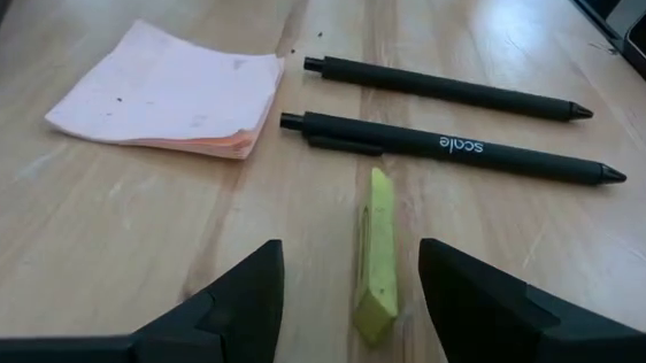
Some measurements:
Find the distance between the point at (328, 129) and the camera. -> approximately 14.9cm
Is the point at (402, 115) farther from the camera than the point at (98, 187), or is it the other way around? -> the point at (402, 115)
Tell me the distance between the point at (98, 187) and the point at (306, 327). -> approximately 8.1cm
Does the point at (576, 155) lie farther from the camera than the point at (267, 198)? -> yes
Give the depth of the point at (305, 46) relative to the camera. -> approximately 20.0cm
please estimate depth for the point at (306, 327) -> approximately 9.9cm
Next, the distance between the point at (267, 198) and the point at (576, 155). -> approximately 14.2cm
